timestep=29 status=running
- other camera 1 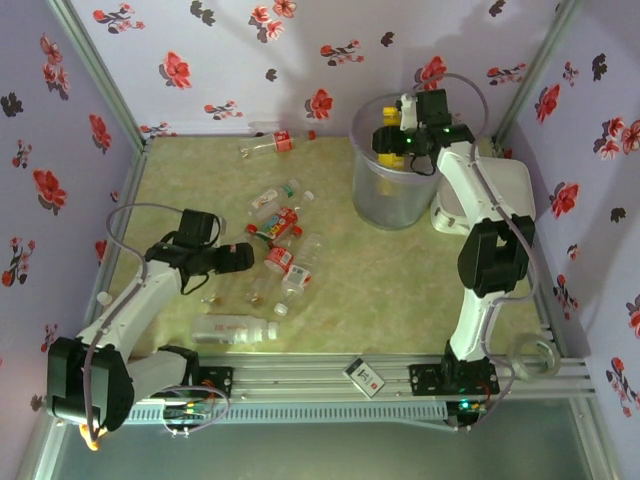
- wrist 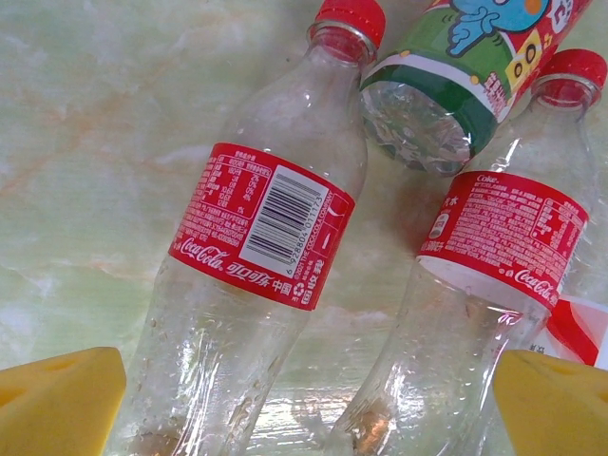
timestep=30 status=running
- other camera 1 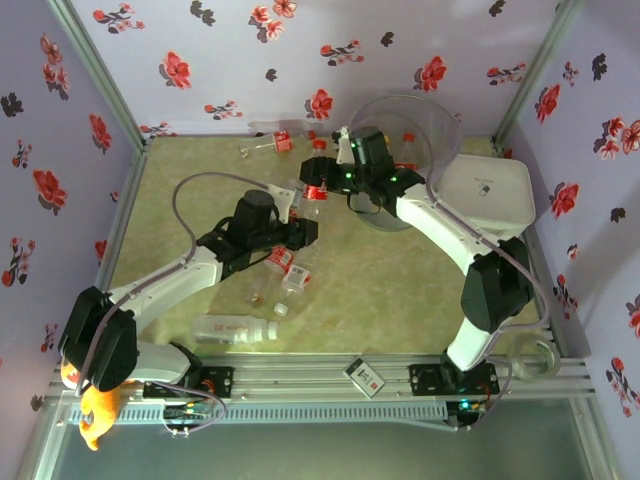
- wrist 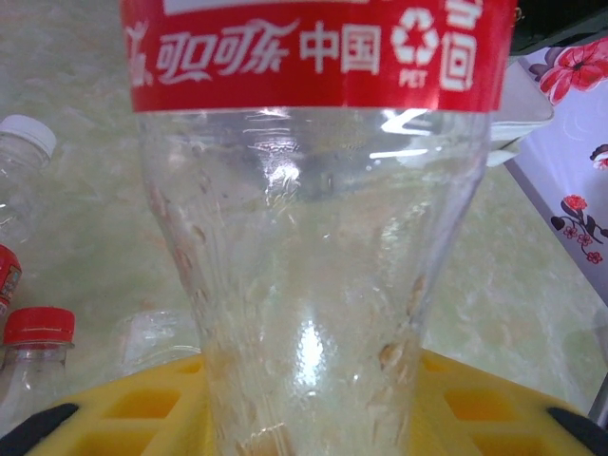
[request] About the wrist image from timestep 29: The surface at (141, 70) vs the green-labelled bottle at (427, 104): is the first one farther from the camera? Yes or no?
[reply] Yes.
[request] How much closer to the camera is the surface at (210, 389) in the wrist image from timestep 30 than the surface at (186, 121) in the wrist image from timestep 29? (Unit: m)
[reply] 0.112 m.
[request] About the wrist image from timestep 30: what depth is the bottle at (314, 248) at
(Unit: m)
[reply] 0.062 m.
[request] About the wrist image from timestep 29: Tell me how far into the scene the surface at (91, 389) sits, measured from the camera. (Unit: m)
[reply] 0.082 m.
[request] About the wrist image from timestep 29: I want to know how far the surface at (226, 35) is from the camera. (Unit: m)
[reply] 0.182 m.
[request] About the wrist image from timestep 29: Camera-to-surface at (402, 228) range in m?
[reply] 0.204 m.
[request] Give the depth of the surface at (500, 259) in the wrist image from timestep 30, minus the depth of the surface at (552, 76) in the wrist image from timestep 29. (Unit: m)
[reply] 0.280 m.
